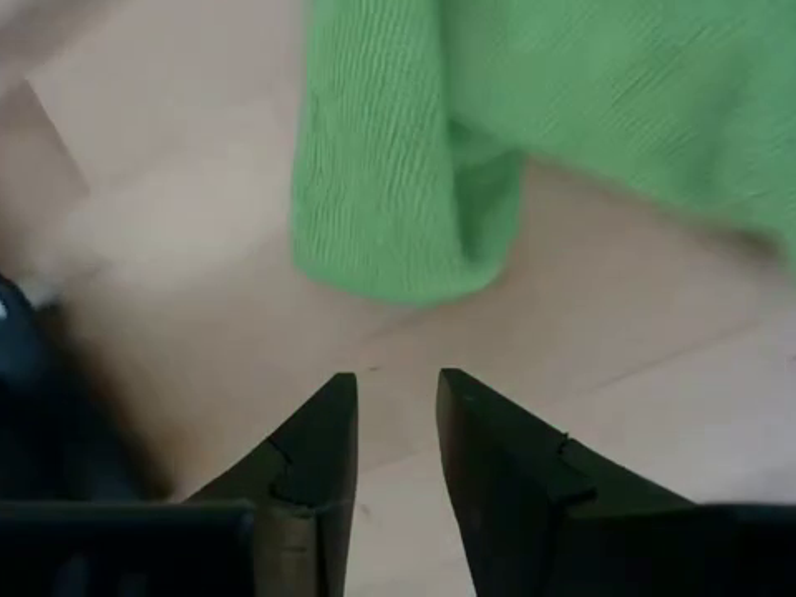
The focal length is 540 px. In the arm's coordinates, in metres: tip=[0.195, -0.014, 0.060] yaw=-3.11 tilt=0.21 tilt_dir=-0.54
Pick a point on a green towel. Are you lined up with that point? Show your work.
Green towel: pixel (689, 98)
Spot straight below the gripper: (407, 312)
Offset right in the image: about 0.071 m
Offset up in the image: about 0.063 m
Image right, in the arm's axes = (cos(yaw), sin(yaw)) = (cos(-3.11), sin(-3.11)) = (-1.000, -0.032)
Image up, in the arm's axes = (-sin(yaw), cos(yaw)) = (0.032, -1.000)
Move = offset right * image right + offset up * image up = 0.071 * (-1.000, -0.032) + 0.063 * (0.032, -1.000) = (-0.069, -0.065) m
New position = tip + move = (0.195, -0.014) + (-0.069, -0.065) = (0.126, -0.079) m
Length of the move = sqrt((-0.069)^2 + (-0.065)^2) = 0.095 m
Lined up (within 0.02 m)? 0.095 >= 0.02, so no
